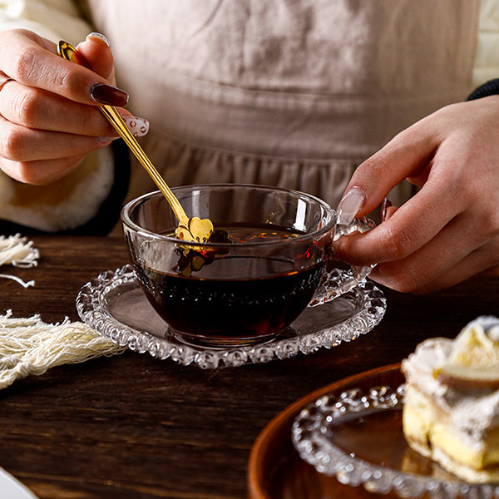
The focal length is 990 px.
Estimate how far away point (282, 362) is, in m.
0.422
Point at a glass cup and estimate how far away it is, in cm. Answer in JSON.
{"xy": [239, 261], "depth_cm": 41.0}
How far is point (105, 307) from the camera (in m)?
0.454
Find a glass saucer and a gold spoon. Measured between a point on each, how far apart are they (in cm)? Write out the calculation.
Glass saucer: pixel (159, 340), depth ≈ 42.1 cm
Gold spoon: pixel (116, 119), depth ≈ 49.3 cm
Offset across the image ≈ 10.8 cm
Depth offset = 49.3 − 42.1 = 7.2 cm
Straight-line distance = √(offset across the image² + depth offset²) = √(10.8² + 7.2²) = 13.0 cm
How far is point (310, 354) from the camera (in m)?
0.429
